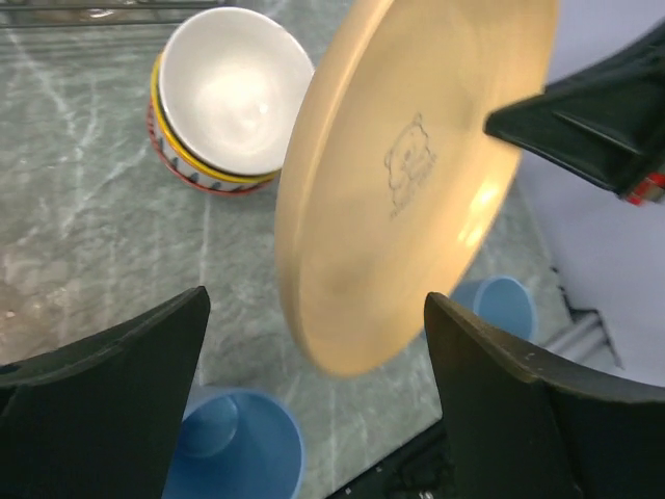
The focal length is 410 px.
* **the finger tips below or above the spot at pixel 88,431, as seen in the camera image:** above
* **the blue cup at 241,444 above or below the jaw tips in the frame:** below
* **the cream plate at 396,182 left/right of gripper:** right
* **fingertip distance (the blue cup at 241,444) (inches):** 9
